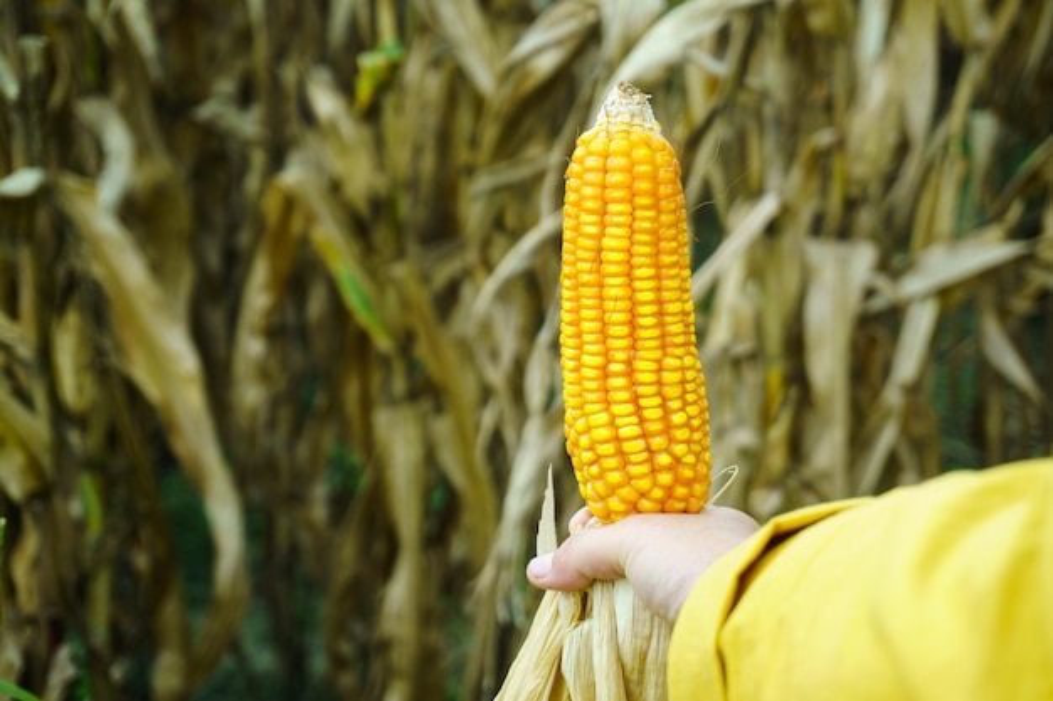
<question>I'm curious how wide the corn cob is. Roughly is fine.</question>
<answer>Approximately 5 cm.</answer>
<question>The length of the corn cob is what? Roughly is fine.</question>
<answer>Approximately 18 cm.</answer>
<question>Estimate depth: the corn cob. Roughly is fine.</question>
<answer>Approximately 76 cm.</answer>
